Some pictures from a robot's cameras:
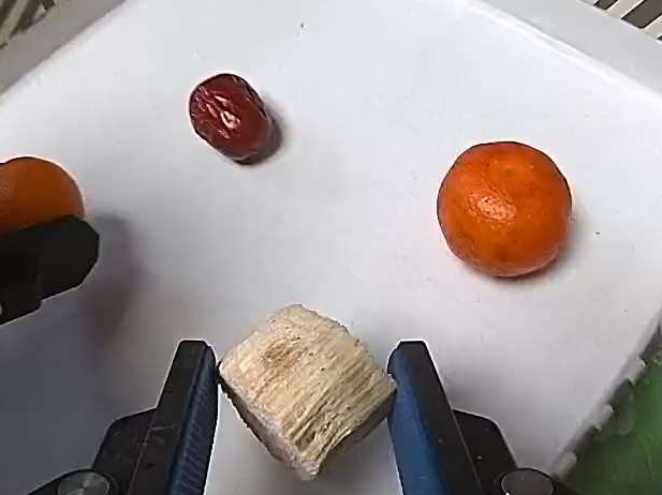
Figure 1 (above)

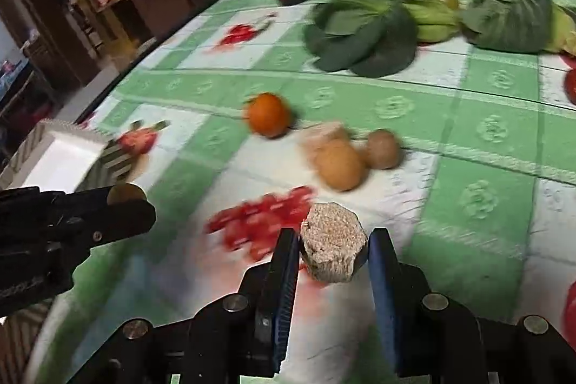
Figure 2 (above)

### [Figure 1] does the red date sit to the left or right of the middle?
Left.

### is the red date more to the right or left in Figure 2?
Right.

